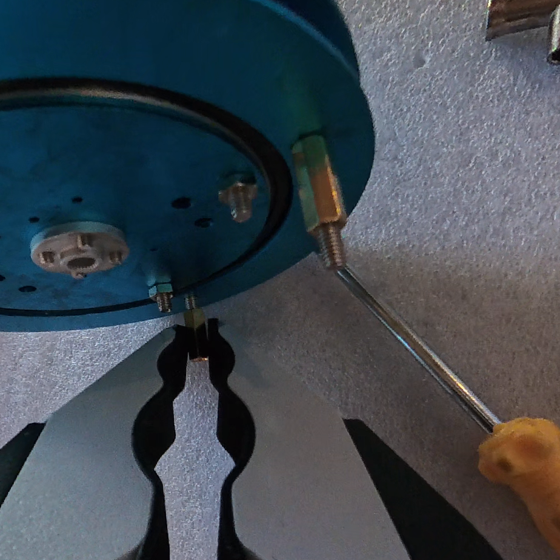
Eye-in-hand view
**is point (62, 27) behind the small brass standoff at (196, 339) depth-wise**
no

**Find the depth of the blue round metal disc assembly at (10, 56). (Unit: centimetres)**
6 centimetres

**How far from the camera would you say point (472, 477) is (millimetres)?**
120 millimetres

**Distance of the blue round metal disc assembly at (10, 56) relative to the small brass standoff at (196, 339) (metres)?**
0.08 metres

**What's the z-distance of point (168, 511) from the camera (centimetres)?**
14 centimetres

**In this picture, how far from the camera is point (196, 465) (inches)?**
6 inches

